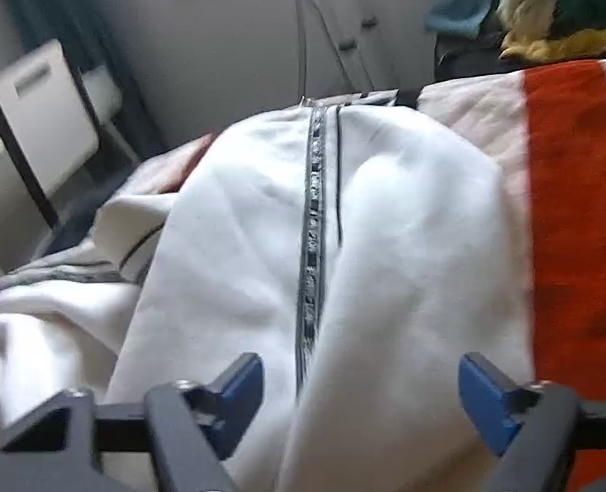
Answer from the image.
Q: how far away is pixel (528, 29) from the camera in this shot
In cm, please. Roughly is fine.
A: Approximately 100 centimeters.
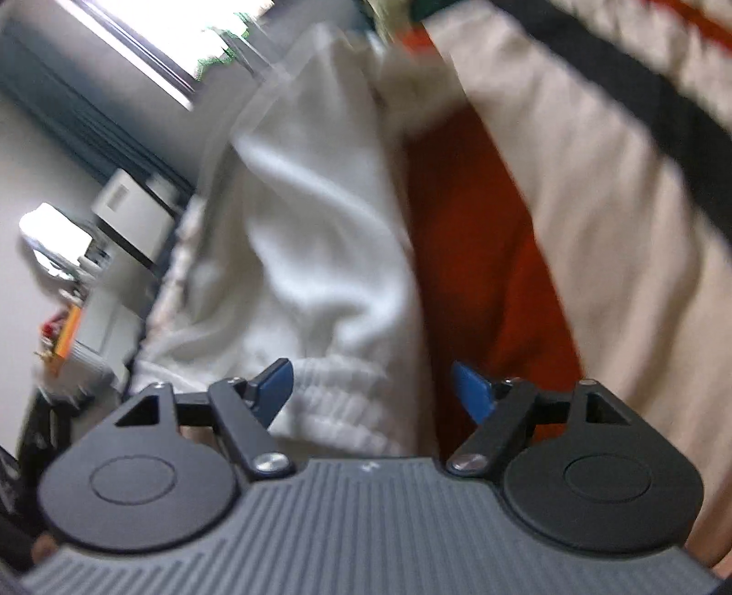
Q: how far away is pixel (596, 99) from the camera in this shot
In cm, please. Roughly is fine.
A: Approximately 23 centimeters.
